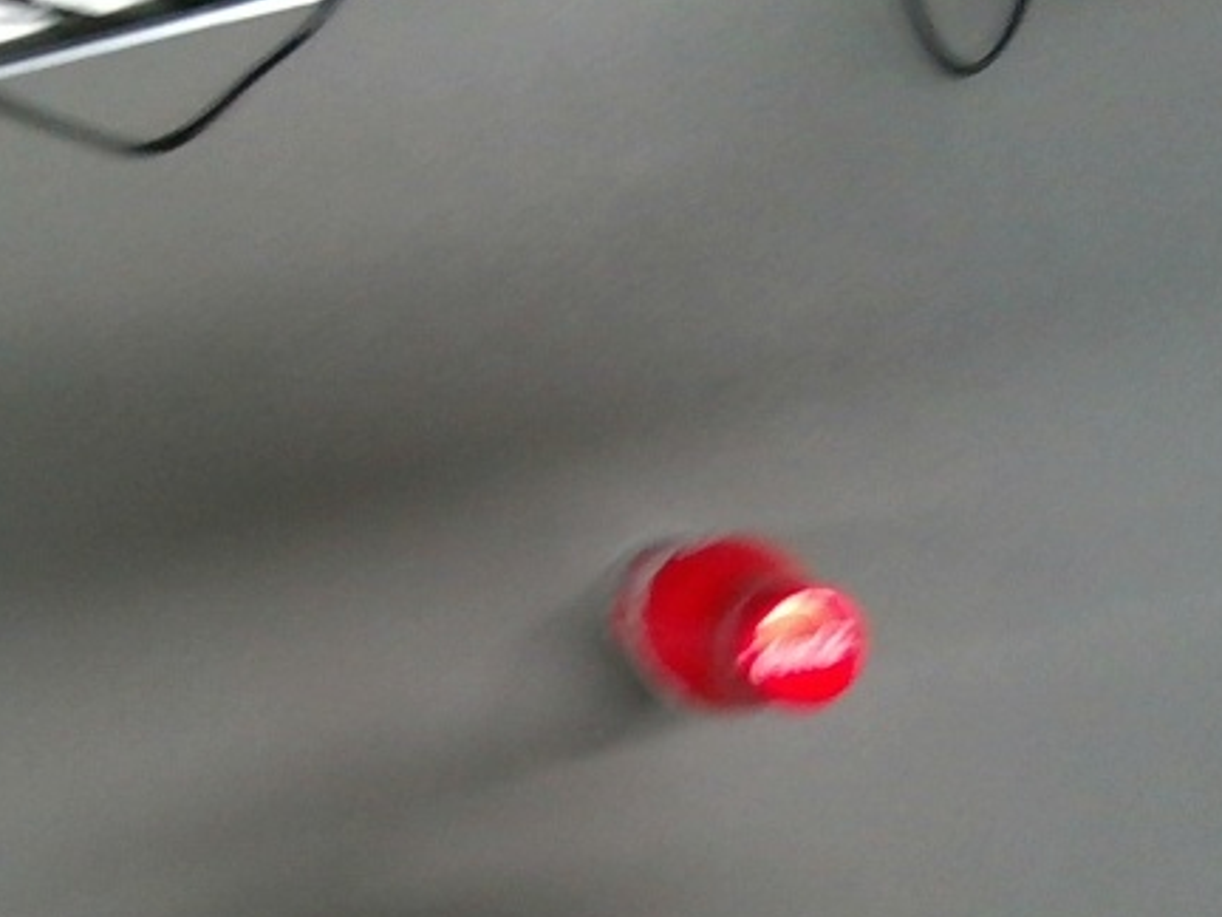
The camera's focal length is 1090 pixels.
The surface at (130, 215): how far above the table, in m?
0.000 m
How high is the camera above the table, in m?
0.423 m
